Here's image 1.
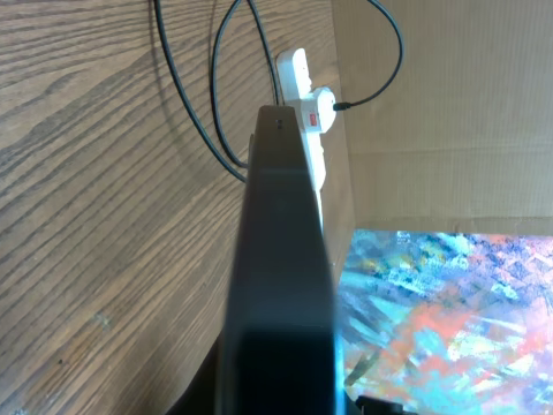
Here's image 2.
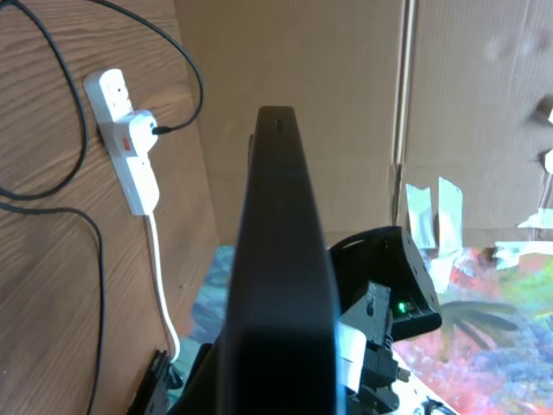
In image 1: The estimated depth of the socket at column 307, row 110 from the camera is 20 inches.
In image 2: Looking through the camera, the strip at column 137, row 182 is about 20 inches away.
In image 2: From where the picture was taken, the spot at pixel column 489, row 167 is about 32 inches away.
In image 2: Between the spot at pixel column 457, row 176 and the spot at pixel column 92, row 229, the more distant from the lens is the spot at pixel column 457, row 176.
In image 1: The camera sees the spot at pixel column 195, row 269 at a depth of 12 inches.
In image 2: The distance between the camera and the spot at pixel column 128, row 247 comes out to 21 inches.
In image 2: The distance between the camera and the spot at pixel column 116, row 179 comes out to 20 inches.
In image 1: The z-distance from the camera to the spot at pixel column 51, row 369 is 7 inches.
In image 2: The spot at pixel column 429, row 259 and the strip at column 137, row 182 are 29 inches apart.
